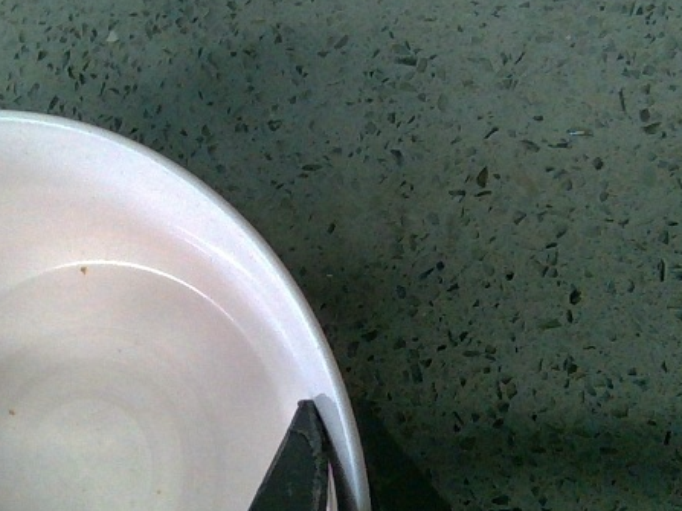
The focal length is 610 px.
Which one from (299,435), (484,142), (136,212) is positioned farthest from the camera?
(484,142)

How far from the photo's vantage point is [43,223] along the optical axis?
0.12 metres

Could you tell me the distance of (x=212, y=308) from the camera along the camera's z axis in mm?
122

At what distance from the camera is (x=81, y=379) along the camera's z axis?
0.393 feet

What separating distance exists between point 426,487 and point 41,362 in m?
0.09

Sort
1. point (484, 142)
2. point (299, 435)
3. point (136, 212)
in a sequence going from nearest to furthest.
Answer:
1. point (299, 435)
2. point (136, 212)
3. point (484, 142)

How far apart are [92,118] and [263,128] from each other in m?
0.04

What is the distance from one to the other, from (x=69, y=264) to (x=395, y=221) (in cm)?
6.9

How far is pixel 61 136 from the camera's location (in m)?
0.09

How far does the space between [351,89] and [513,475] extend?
0.09 metres

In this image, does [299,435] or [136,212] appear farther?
[136,212]

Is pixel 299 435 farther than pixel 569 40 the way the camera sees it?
No

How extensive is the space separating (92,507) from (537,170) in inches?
4.42

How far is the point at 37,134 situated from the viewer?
8.9 cm

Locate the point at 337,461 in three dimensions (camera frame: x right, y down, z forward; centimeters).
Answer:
(0.0, 2.8, 8.3)

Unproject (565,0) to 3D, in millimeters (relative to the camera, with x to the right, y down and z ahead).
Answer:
(47, -54, 135)

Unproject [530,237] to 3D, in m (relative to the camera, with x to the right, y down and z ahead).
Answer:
(0.037, -0.003, 0.123)

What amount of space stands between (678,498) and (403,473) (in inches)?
2.43

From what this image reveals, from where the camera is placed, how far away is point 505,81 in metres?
0.13

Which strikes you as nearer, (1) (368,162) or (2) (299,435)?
(2) (299,435)

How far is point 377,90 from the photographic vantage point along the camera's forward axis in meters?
0.13

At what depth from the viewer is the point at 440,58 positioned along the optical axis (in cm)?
13.5

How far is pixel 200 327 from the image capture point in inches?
4.77
